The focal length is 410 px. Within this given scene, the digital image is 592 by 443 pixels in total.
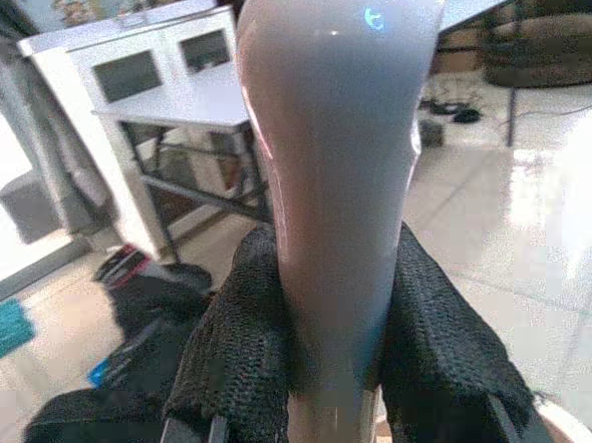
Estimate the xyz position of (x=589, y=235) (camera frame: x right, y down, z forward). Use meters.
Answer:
(0.852, 0.039, 1.192)

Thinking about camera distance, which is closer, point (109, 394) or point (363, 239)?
point (363, 239)

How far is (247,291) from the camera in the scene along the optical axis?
7.1cm

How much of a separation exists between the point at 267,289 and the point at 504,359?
40 mm

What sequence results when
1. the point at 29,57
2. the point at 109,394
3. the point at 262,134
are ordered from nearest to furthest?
the point at 262,134
the point at 109,394
the point at 29,57

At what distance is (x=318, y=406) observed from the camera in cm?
7.3

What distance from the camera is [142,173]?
116.6cm

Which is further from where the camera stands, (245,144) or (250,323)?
(245,144)

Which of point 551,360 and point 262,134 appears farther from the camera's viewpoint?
point 551,360

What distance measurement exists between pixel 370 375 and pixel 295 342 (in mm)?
14

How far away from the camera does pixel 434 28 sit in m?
0.064

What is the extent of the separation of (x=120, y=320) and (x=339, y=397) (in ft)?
3.331

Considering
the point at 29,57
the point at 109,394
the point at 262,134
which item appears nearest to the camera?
the point at 262,134

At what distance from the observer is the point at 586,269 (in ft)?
3.574

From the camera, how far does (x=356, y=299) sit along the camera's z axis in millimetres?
65

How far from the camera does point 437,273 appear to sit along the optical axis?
0.079 meters

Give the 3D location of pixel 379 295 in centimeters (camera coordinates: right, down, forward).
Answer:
(1.3, 1.2, 6.5)

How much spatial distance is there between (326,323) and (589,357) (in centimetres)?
107.7

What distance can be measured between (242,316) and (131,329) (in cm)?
99.0

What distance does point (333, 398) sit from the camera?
0.072 metres

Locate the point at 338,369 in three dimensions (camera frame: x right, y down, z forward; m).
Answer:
(0.007, 0.025, 0.068)

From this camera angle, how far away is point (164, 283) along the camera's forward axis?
0.975 meters
